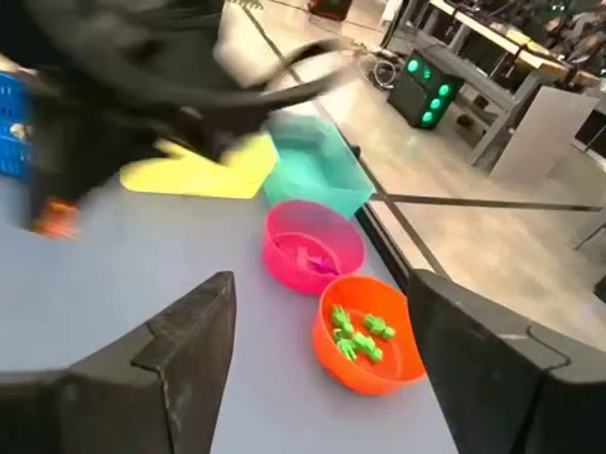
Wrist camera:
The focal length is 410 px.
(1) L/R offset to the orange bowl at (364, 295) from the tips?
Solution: Measured sideways from the fingers, the position of the orange bowl at (364, 295) is 3.1in to the right.
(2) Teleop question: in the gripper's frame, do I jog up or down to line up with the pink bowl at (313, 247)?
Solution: In the end effector's frame, pointing straight at the pink bowl at (313, 247) requires the gripper to move down.
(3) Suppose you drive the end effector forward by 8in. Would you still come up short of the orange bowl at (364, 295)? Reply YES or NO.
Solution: YES.
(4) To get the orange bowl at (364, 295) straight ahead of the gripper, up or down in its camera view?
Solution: In the camera picture, the vertical way to aim at the orange bowl at (364, 295) is down.
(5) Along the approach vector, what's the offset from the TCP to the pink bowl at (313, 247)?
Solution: Counting only the direction the gripper points, the pink bowl at (313, 247) is ahead of the jaw tips by 14.3in.
